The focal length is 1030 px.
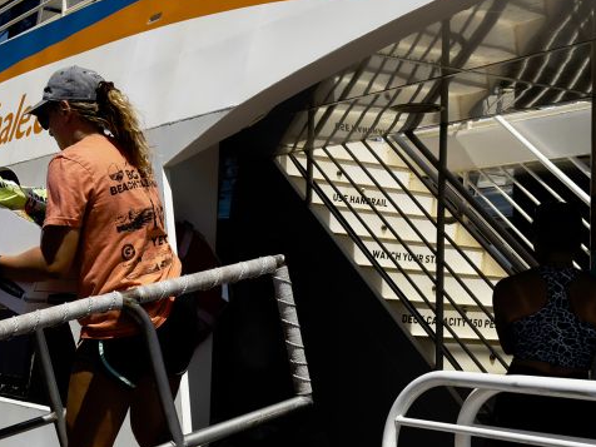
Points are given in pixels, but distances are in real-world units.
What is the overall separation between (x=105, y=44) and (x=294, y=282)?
2489mm

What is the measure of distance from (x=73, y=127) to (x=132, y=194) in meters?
0.29

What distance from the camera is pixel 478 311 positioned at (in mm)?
7297

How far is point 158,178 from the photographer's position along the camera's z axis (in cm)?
456

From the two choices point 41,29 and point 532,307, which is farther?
point 41,29

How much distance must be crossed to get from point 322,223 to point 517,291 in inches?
120

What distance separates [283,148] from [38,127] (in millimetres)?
1792

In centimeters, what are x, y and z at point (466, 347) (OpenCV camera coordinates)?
(106, 80, 675)

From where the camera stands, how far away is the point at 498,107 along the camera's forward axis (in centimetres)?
669

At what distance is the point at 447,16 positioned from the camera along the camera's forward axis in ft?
12.5

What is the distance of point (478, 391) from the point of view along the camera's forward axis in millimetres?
3128

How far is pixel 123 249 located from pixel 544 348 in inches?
66.3

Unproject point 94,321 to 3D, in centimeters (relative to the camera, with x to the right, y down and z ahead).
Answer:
(-56, 27, 280)

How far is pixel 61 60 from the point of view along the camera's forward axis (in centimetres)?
577

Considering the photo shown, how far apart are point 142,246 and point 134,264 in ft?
0.21

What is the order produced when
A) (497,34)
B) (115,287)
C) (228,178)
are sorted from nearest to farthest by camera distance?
(115,287) → (497,34) → (228,178)

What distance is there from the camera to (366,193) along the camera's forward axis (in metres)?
7.69

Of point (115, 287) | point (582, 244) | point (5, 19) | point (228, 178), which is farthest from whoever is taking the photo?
point (5, 19)

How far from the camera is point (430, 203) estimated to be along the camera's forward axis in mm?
8232

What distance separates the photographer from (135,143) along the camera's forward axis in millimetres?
3113

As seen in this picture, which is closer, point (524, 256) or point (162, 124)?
point (162, 124)

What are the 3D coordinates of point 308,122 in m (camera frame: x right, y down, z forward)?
(0.05, -0.60, 6.19)

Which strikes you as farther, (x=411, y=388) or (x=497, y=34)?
(x=497, y=34)
